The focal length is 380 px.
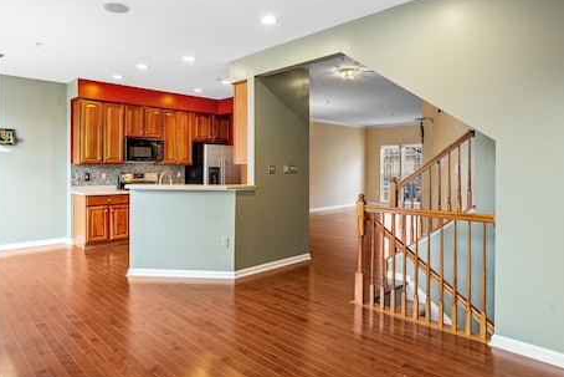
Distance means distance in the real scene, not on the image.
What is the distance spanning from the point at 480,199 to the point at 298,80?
2625 mm

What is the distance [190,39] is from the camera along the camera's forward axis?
4003 millimetres

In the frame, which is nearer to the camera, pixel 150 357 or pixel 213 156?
pixel 150 357

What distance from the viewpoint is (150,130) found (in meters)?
6.65

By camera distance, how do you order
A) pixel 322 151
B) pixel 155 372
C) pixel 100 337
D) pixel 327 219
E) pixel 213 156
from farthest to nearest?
pixel 322 151
pixel 327 219
pixel 213 156
pixel 100 337
pixel 155 372

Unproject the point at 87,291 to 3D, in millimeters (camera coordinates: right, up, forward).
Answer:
(-2056, -1084, 3888)

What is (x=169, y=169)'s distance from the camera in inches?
289

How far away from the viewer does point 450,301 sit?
14.3 ft

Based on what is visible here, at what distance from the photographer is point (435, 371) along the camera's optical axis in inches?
103

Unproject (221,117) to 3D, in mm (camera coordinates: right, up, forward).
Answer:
(-1292, 1505, 7839)

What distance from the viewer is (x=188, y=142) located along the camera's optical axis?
7.24 metres

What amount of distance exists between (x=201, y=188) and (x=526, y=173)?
3.05m

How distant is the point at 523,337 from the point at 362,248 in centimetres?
132

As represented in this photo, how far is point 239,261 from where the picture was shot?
14.9 feet

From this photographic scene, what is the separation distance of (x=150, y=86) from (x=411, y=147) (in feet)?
30.1

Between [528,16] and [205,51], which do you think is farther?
[205,51]

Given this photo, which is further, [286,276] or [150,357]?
[286,276]

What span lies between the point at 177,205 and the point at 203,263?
2.44 ft

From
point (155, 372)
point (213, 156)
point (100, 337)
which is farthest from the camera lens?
point (213, 156)

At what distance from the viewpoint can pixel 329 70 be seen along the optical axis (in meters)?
5.65

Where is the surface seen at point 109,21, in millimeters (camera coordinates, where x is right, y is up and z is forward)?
(-1680, 1623, 3442)

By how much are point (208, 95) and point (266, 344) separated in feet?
17.9

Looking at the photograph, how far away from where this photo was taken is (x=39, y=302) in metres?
3.52
